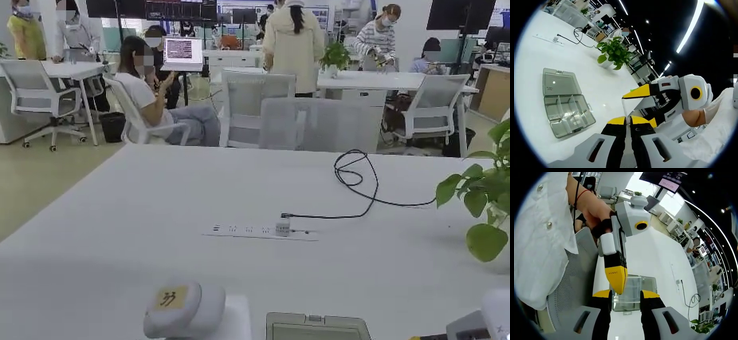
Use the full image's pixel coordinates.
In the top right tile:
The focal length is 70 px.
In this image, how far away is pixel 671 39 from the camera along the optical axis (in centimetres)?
256.9

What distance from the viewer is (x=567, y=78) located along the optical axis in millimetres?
232

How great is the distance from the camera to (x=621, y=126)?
0.249ft

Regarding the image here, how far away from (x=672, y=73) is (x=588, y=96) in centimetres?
535.5

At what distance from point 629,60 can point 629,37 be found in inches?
235.64

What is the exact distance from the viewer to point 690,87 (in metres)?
0.108

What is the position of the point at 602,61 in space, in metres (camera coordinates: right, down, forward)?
(-0.219, -0.195, 0.601)

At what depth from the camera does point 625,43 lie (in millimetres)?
5412

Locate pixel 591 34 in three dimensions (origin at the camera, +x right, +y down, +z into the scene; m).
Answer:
(-1.390, -1.889, 2.118)

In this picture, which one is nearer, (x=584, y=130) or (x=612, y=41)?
(x=584, y=130)

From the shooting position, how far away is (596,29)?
81.34 inches

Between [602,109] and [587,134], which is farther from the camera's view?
[602,109]

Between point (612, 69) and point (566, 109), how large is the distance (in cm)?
75.8

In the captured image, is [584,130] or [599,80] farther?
[599,80]

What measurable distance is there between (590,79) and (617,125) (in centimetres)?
40.8

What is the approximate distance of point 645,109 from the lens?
9.380 feet

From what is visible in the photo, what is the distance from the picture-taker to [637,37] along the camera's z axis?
4698mm

